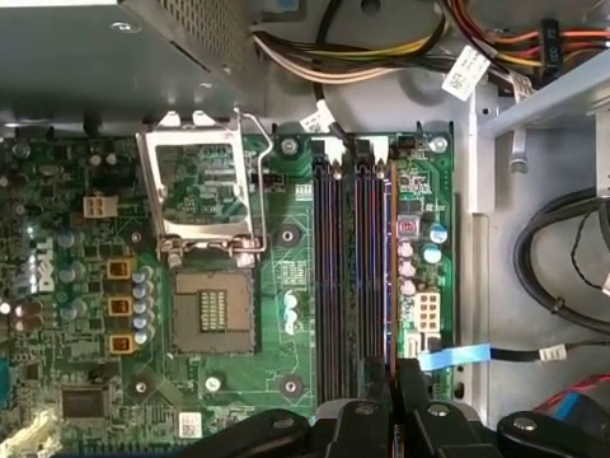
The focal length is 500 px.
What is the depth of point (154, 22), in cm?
11.7
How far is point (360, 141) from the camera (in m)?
0.232
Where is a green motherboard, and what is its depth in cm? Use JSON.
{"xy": [136, 355], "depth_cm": 24.9}
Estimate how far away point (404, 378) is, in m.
0.141
